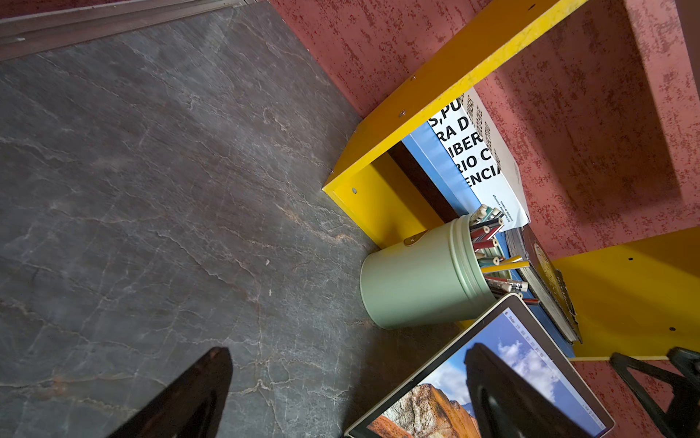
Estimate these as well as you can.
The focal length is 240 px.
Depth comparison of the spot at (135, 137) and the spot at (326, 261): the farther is the spot at (326, 261).
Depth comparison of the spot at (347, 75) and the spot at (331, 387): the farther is the spot at (347, 75).
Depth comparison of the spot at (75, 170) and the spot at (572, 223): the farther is the spot at (572, 223).
